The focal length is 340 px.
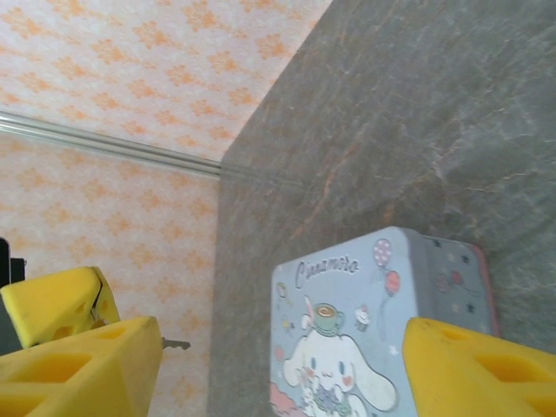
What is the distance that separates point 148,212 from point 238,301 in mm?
363

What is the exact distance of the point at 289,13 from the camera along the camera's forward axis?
0.519 m

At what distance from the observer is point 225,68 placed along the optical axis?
2.035 feet

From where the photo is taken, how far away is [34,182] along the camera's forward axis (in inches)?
28.84

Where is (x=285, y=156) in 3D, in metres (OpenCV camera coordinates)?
(0.006, -0.077, 0.536)

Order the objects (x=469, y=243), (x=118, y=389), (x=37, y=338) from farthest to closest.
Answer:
(x=469, y=243) → (x=37, y=338) → (x=118, y=389)

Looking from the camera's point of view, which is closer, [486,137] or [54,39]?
[486,137]

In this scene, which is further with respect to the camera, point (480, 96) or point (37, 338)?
point (480, 96)

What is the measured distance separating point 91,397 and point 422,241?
180 millimetres

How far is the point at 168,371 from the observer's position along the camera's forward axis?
2.380ft

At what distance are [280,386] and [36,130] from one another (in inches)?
30.84

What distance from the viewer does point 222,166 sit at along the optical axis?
85.7 centimetres

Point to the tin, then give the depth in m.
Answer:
[347,330], 0.223 m

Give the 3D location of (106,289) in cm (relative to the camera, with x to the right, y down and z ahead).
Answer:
(-8.8, 4.2, 17.0)

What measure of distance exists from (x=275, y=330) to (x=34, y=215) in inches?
26.02

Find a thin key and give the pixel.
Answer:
(175, 345)

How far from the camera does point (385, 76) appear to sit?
1.146 ft

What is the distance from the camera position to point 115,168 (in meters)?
0.825

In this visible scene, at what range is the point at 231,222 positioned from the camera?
0.724 m
